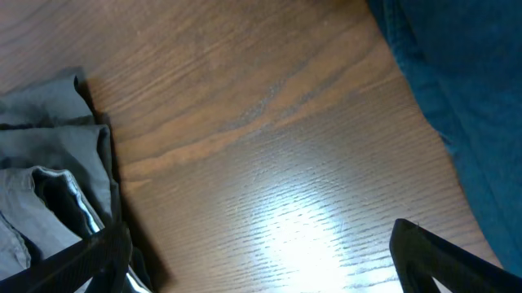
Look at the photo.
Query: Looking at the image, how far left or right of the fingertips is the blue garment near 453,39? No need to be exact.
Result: Right by 126 mm.
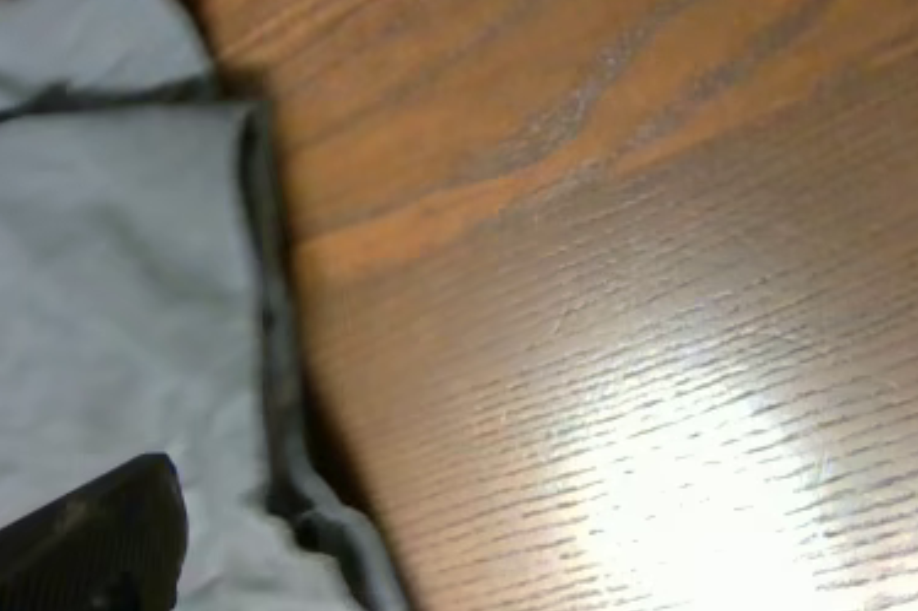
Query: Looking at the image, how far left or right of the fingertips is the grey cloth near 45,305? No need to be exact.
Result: Left by 197 mm.
